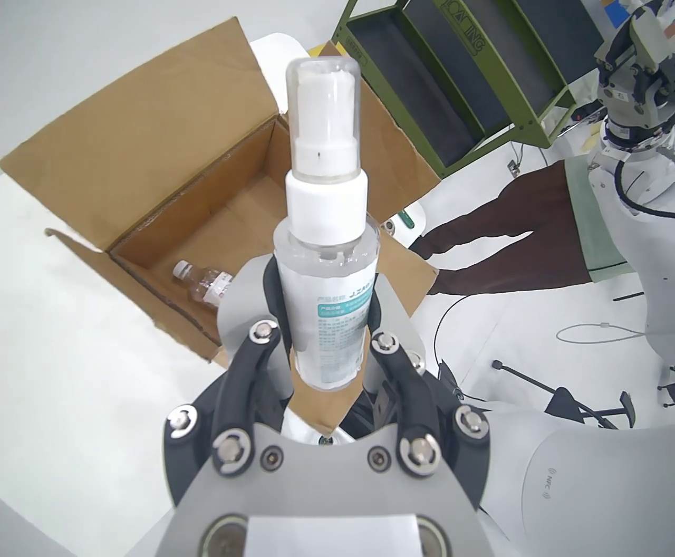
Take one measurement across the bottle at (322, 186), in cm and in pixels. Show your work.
Actual span ≈ 14.0 cm
Edge pixels: (312, 58), (338, 389)
Span in pixels = √((338 - 312)² + (389 - 58)²) = 332 px
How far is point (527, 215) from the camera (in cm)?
77.9
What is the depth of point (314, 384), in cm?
13.9
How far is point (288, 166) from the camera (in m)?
0.452
